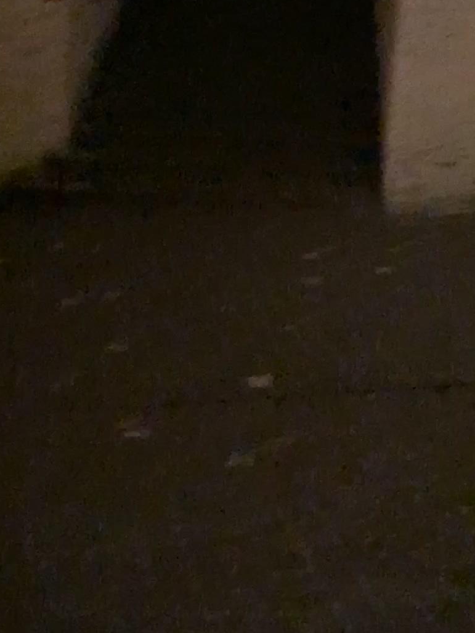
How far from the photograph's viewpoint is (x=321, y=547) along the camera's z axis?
9.44 ft

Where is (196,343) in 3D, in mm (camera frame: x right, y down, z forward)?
(-194, 125, 4663)

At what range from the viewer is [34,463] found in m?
3.45

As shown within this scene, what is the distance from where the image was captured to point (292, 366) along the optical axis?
14.4 ft

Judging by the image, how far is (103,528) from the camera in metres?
2.99

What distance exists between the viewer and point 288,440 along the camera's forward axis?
3629 mm

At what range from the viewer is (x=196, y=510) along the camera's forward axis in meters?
3.11

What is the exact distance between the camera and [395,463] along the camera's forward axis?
3418 mm

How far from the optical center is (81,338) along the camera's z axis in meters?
4.71

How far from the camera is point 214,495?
3199 mm
